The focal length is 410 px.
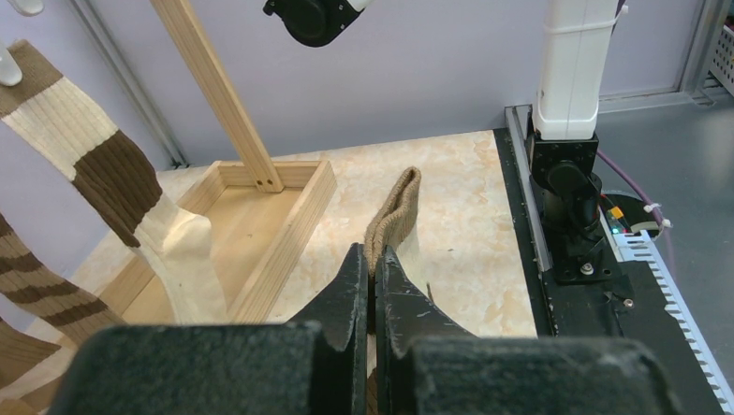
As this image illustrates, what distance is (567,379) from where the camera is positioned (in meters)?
0.031

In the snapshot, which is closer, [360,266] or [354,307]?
[354,307]

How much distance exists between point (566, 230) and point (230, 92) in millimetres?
495

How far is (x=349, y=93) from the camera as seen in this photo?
78.4 centimetres

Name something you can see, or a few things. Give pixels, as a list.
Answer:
- cuff [393,208]

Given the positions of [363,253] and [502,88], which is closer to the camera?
[363,253]

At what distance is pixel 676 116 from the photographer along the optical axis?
0.629 metres

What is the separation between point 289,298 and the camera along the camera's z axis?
0.529m

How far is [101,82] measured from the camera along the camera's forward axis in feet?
2.547

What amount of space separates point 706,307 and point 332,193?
502mm

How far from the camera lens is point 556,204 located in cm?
46.8

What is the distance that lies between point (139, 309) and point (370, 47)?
562mm

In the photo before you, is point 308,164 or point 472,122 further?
point 472,122

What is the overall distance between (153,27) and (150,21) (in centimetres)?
1.0

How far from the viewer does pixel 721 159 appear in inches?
21.19

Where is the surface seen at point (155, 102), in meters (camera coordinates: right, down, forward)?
(-0.448, -0.223, 0.857)

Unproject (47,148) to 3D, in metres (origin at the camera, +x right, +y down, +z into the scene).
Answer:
(-0.192, -0.036, 0.242)

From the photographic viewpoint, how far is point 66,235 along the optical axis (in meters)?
0.686
